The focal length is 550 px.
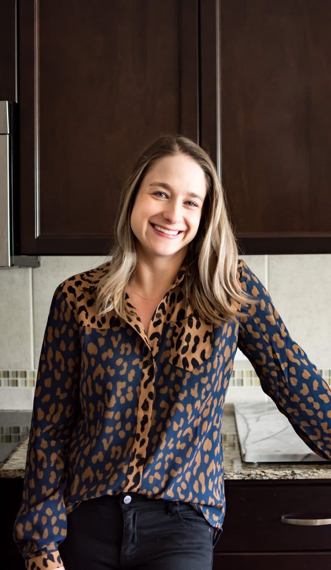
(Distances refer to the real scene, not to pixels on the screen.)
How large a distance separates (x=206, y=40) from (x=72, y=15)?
1.21ft

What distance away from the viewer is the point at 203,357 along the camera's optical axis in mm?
1118

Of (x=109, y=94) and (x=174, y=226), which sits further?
(x=109, y=94)

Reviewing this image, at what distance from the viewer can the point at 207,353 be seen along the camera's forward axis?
1.13 m

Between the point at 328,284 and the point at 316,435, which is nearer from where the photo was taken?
the point at 316,435

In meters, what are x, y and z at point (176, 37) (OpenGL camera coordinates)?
(0.03, 0.67, -1.49)

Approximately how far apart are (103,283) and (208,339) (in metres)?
0.25

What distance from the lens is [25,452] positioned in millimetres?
1433

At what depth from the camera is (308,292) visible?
187 centimetres

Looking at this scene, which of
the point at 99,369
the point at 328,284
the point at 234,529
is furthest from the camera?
the point at 328,284

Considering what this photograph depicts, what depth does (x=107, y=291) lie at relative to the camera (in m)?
1.15

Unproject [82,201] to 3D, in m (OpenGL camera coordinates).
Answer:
(-0.23, 0.23, -1.51)

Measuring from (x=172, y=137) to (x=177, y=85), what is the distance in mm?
375

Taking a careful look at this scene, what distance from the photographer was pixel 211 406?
44.6 inches

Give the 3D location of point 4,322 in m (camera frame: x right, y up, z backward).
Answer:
(-0.56, -0.13, -1.90)

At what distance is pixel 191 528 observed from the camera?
3.48 ft

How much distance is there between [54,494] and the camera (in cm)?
112

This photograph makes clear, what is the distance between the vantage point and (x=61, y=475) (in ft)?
3.76

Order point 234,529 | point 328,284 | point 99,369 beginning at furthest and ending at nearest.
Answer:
point 328,284
point 234,529
point 99,369

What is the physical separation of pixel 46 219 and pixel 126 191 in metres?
0.40

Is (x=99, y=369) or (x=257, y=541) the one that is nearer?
(x=99, y=369)

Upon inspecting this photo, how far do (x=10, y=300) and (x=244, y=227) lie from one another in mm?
872

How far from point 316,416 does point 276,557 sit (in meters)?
0.40
